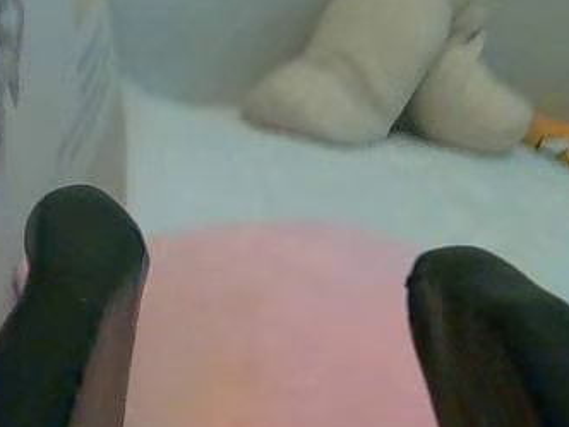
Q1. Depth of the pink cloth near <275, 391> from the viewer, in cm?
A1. 23.4 centimetres

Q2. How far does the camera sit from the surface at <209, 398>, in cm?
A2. 23.5 centimetres

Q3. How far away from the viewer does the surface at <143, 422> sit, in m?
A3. 0.233 metres

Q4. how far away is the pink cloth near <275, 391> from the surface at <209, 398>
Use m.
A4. 0.022 metres

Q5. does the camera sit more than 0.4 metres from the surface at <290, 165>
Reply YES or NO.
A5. YES

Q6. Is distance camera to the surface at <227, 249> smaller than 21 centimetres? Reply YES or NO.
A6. NO

